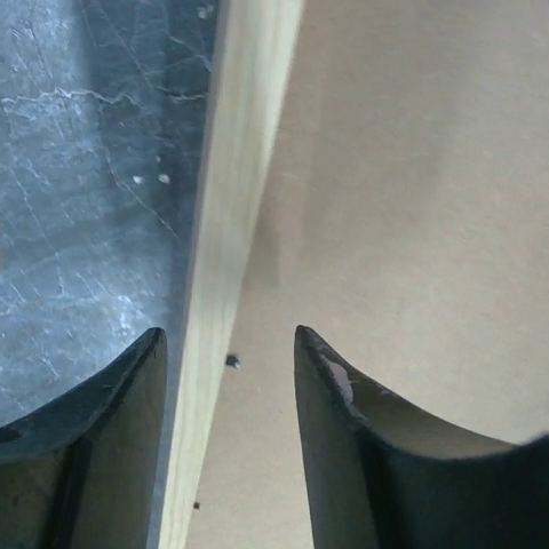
From the wrist camera view, how far is the wooden strip from the fingertips?
[A] 50mm [B] 129mm [C] 80mm [D] 31mm
[A] 50mm
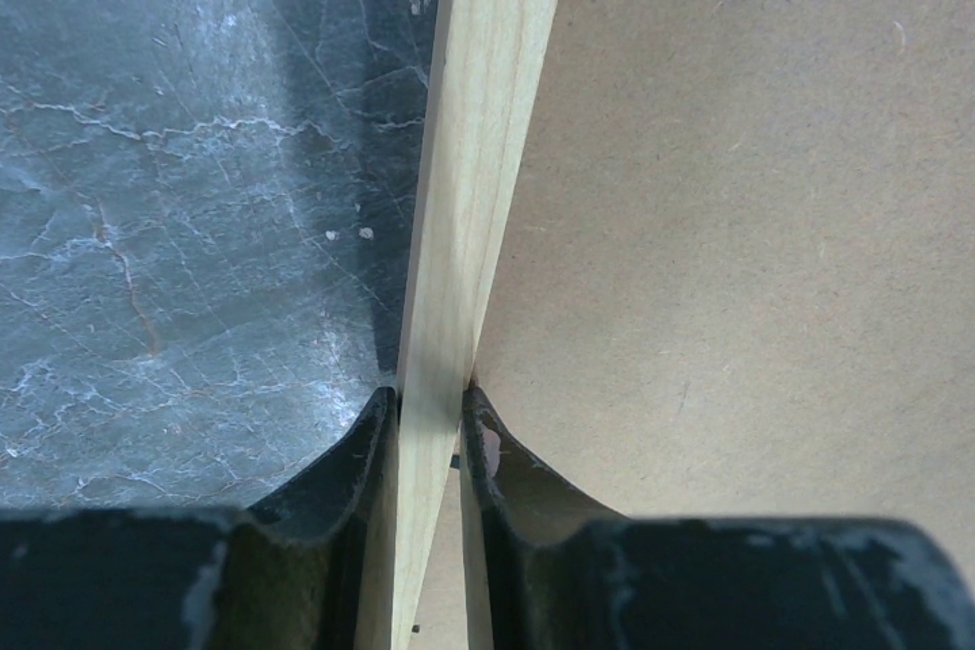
From the wrist camera view, how far is the wooden strip @ column 489, row 30 from the fingertips?
[A] 87mm [B] 139mm
[A] 87mm
